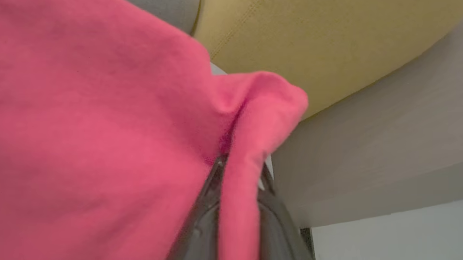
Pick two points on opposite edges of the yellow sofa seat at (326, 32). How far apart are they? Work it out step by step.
Actual size ≈ 40.9 cm
Opposite edges: (193, 32), (447, 32)
Size in the image = 447 - 193 = 254 px
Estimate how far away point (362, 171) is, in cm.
44.9
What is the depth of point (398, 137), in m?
0.408
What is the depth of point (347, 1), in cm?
30.7
